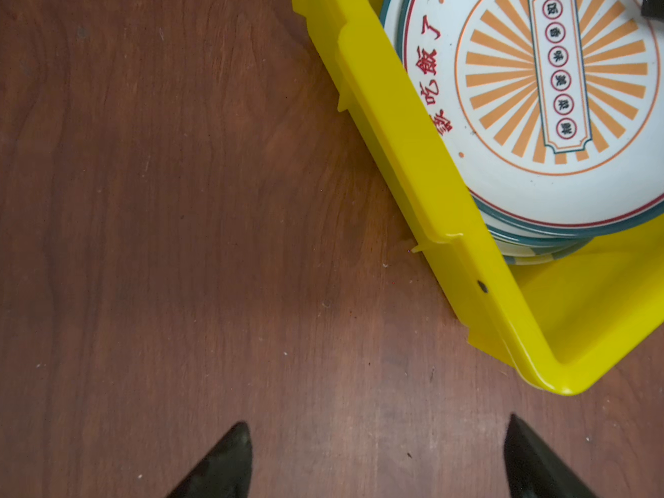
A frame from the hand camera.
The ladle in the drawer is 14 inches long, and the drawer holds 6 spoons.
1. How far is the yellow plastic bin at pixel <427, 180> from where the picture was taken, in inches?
approx. 5 in
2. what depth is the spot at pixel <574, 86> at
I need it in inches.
approx. 7 in
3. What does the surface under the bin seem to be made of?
It seems to be made of dark brown wood.
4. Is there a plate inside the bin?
Yes, there is.
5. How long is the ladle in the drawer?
The ladle is 14 inches long.
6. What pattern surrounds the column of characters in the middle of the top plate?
Orange sunburst rays
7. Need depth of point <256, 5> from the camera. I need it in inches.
approx. 9 in
